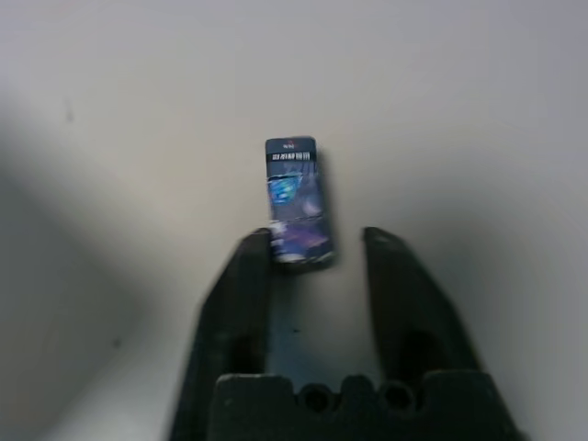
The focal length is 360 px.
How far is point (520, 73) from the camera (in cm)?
12.5
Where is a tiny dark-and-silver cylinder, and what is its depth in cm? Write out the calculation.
Location: (296, 197)
Edge pixels: (293, 138), (306, 270)
Size in the image = sqrt((306 - 293)^2 + (270 - 138)^2) = 133 px
Physical size: about 4.0 cm
Depth = focal length * physical size / size in the image = 360 * 4.0 / 133 = 10.8 cm
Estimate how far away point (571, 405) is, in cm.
10.3
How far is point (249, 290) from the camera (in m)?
0.08
